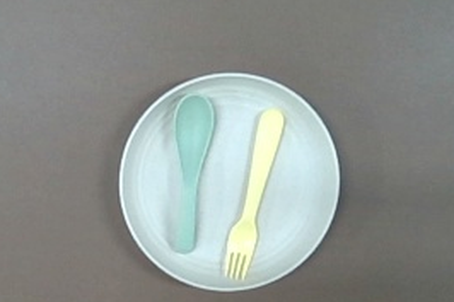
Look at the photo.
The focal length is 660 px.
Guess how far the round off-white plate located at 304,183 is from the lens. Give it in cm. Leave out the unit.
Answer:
62.0
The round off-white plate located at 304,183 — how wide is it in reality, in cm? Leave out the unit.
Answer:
20.2
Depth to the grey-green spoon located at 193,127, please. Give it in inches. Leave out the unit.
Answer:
23.7
